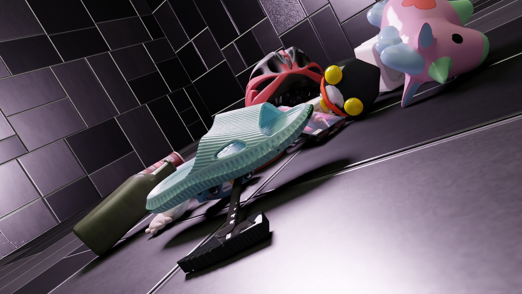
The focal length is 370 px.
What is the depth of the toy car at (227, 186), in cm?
57.9
